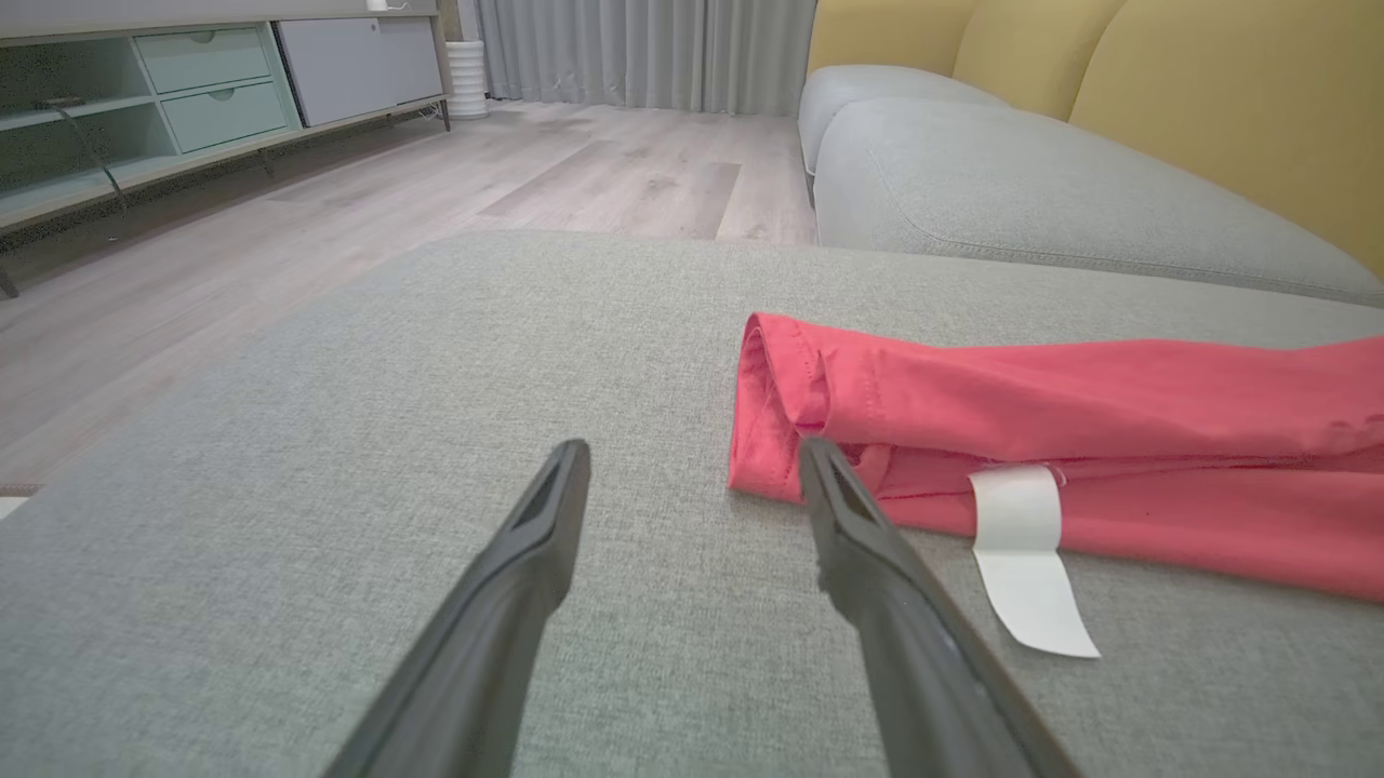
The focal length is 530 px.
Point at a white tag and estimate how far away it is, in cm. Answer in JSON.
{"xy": [1016, 490], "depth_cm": 16.7}
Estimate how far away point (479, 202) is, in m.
1.655
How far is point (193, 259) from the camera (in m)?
1.233
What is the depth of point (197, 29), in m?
1.347
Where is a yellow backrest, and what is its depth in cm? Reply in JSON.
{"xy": [1233, 84], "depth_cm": 80.9}
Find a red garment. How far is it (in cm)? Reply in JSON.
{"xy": [1208, 441], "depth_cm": 16.4}
